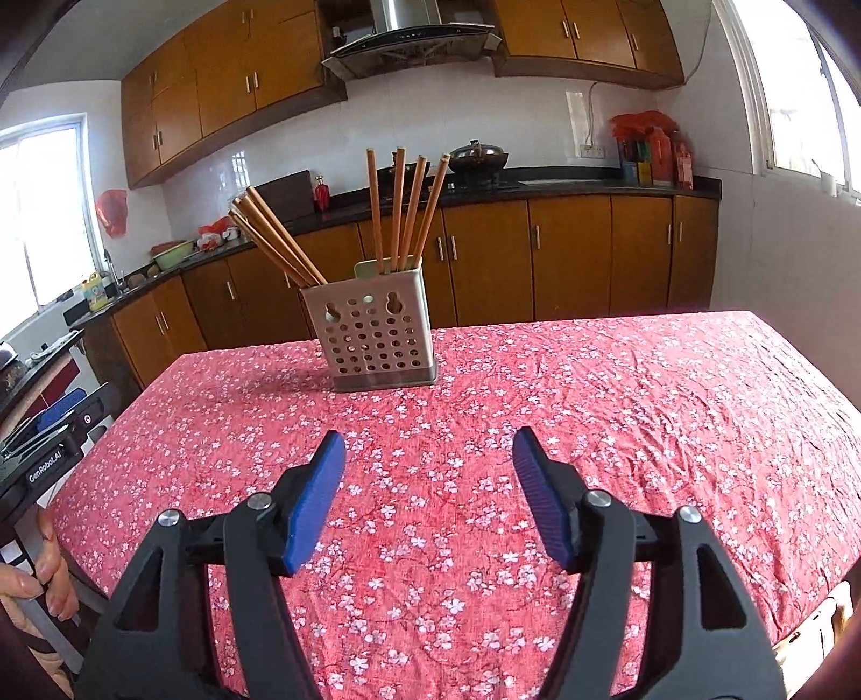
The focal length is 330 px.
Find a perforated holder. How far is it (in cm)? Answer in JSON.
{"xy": [372, 322], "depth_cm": 36.2}
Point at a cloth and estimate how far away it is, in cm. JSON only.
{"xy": [431, 589], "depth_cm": 18.4}
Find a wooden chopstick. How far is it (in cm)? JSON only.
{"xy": [444, 161], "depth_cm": 25.0}
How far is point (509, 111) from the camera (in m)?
1.542
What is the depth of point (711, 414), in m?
0.259
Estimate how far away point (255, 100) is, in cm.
122.0
